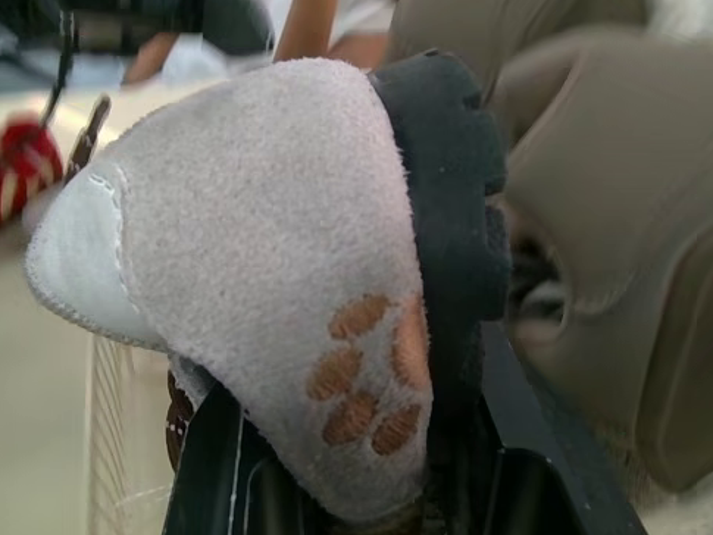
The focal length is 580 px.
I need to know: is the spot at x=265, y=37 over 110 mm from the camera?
Yes
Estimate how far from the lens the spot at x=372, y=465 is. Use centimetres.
Approx. 5.9 cm
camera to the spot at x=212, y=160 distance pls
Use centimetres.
Approx. 5.7 cm
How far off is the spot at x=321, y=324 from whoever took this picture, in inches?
Approx. 2.1 in
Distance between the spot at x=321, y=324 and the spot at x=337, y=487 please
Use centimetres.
Approx. 1.9 cm
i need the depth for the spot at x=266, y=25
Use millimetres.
Approx. 233 mm
